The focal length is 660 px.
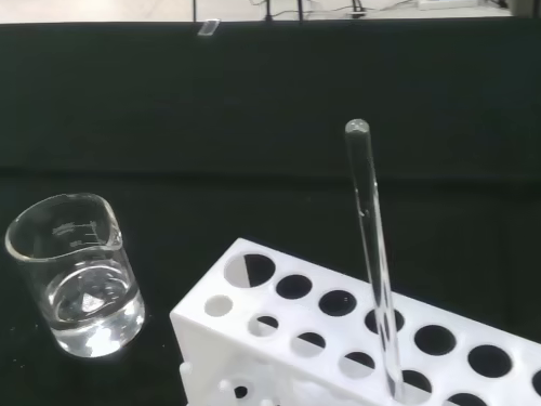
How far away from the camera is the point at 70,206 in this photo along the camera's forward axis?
46.4 centimetres

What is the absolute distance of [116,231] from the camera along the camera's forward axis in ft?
1.410

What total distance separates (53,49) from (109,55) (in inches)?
3.38

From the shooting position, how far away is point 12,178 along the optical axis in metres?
0.656

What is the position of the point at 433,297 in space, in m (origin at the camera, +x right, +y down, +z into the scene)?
(0.118, 0.068, 0.475)

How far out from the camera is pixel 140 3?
2.848m

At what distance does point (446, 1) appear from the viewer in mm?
2532

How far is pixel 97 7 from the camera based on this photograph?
9.399ft

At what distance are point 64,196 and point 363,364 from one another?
0.792 feet

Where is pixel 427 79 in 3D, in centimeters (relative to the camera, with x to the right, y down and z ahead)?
(17.0, -13.4, 71.1)

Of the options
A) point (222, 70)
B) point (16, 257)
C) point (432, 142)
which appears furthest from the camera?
point (222, 70)

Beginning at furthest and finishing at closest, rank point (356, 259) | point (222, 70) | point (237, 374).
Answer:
point (222, 70) > point (356, 259) > point (237, 374)

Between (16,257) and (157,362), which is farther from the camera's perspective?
(157,362)

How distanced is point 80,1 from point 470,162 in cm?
267.4

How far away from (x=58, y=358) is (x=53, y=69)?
0.460 meters

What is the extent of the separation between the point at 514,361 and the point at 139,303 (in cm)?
26.7

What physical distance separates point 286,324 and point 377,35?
0.536 m

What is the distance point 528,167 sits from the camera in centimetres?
57.6

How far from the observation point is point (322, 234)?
0.541 meters

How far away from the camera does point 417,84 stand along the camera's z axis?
70.6 centimetres

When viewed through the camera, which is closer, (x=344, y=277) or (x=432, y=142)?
(x=344, y=277)

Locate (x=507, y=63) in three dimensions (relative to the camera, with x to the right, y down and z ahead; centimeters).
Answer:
(25.9, -15.3, 71.9)

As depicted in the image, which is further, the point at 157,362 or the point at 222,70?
the point at 222,70
